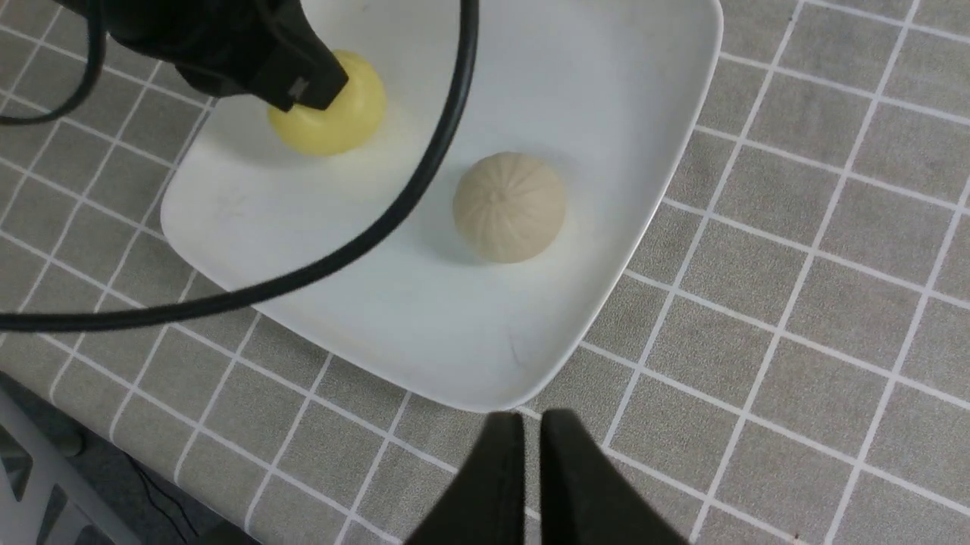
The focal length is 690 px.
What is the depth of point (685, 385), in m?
0.308
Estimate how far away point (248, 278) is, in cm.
36.5
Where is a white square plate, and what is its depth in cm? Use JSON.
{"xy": [424, 325], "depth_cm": 34.0}
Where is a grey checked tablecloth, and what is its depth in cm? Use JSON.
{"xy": [795, 302], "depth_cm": 30.5}
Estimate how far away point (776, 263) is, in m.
0.311
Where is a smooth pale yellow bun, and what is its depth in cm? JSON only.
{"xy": [342, 126], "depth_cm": 34.0}
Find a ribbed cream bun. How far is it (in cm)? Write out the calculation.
Pixel: (509, 207)
Edges: (452, 207), (567, 207)
Size in the image = 567 - 452 = 115 px
Real size ~ 5.4 cm
Distance from the camera = focal length * real size / size in the image = 690 * 5.4 / 115 = 32.4 cm
